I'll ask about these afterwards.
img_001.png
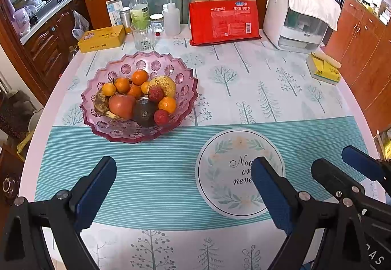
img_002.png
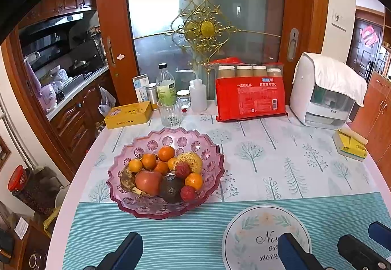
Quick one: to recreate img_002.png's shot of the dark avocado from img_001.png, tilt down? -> no
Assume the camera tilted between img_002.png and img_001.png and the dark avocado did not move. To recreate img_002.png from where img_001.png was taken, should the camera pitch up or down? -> up
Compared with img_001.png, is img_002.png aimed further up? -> yes
